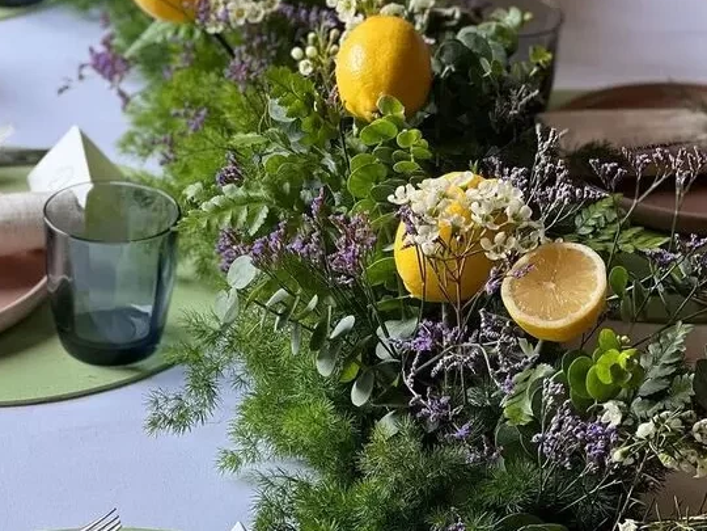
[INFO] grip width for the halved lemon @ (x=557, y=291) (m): 0.05
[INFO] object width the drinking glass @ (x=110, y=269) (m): 0.07
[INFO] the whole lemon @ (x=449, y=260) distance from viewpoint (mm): 1068
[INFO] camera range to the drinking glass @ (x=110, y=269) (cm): 123
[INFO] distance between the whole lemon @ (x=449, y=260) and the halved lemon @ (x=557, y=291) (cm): 6
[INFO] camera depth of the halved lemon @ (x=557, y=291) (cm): 107
